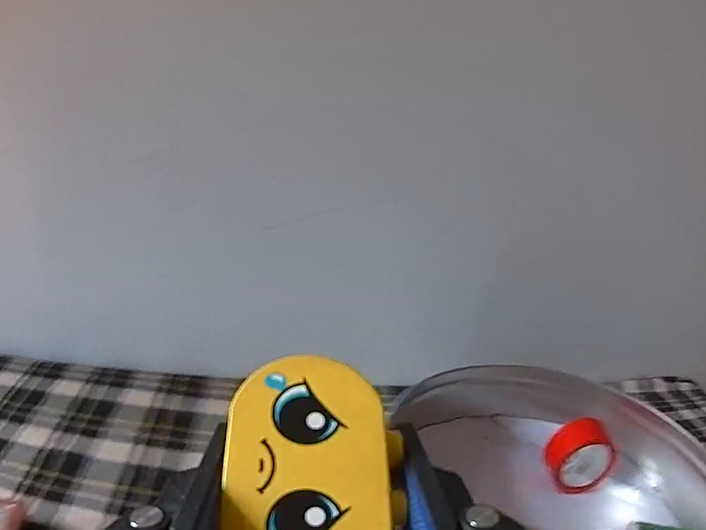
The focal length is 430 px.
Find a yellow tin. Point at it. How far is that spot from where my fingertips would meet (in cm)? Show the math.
Where the fingertips would meet: pixel (313, 439), depth ≈ 13.1 cm
Yellow tin: pixel (306, 483), depth ≈ 9.0 cm
Ahead = object depth − fingertip depth = 9.0 − 13.1 = -4.1 cm
Right of the fingertips ≈ -0.1 cm
Down from the fingertips ≈ -0.1 cm
Straight-line distance = √(ahead² + right² + down²) = √((-4.1)² + (-0.1)² + (-0.1)²) = 4.1 cm
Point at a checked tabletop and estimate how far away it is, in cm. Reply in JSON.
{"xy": [10, 409], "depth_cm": 28.7}
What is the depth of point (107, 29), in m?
0.265
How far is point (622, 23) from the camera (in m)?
0.264
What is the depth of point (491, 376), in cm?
31.6
